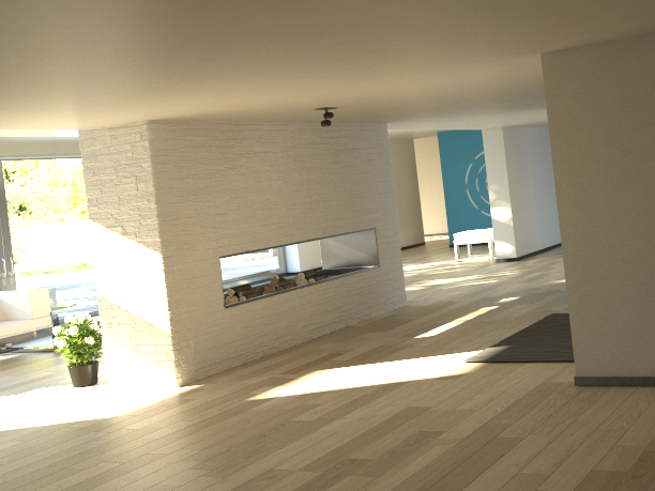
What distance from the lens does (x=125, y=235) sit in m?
7.09

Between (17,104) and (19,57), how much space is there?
4.95ft

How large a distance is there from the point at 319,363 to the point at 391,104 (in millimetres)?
2188

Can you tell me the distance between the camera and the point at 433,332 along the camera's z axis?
8.13 m

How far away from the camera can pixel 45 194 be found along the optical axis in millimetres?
11332

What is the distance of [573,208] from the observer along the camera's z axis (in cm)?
543

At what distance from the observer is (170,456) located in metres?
5.08

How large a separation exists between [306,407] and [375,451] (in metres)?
1.22

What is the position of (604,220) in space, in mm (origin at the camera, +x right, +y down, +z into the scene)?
(1574, -140, 5349)

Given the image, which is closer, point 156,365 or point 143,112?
point 143,112

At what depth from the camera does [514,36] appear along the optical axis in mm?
4655

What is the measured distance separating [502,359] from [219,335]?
2233mm

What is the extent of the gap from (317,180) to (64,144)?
165 inches

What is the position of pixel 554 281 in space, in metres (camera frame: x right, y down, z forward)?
(2.57, 0.41, 10.68)

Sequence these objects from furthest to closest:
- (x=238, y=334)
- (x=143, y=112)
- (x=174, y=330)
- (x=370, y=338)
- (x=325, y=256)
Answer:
(x=325, y=256) → (x=370, y=338) → (x=238, y=334) → (x=174, y=330) → (x=143, y=112)

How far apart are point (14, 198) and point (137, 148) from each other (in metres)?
4.56

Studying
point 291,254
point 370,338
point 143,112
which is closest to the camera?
point 143,112

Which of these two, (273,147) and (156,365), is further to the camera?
(273,147)

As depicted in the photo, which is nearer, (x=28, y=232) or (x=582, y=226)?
(x=582, y=226)

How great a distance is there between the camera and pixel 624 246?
5.30 meters

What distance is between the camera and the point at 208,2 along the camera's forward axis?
3.12 meters

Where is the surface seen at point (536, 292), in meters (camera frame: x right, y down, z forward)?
(2.20, 0.49, 9.94)

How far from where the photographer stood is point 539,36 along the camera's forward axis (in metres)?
4.75
